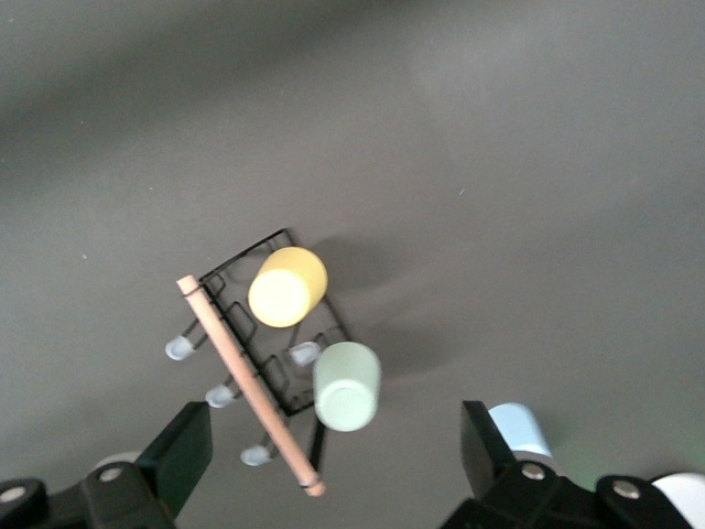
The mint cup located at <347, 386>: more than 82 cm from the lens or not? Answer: Nope.
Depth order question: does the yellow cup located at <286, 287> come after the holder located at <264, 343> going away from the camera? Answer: Nope.
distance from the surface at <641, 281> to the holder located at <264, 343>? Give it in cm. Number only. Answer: 50.6
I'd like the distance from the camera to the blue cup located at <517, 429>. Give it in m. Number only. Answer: 0.543
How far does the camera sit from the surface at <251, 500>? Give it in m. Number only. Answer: 0.630
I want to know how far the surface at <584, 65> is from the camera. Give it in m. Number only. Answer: 0.499
